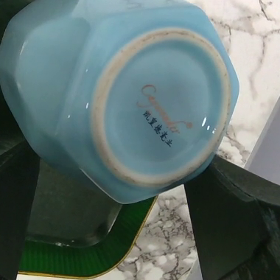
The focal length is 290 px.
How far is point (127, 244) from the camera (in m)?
0.213
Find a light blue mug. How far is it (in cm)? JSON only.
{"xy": [119, 103], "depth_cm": 8.1}
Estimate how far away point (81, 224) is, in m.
0.215
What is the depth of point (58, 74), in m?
0.082
